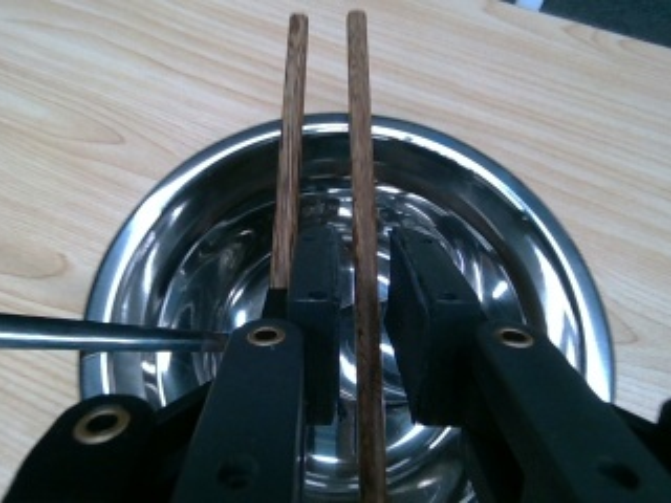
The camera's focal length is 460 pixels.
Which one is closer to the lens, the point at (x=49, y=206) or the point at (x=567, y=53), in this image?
the point at (x=49, y=206)

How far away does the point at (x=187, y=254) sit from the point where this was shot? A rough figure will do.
about 142 mm

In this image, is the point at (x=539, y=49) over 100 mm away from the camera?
yes

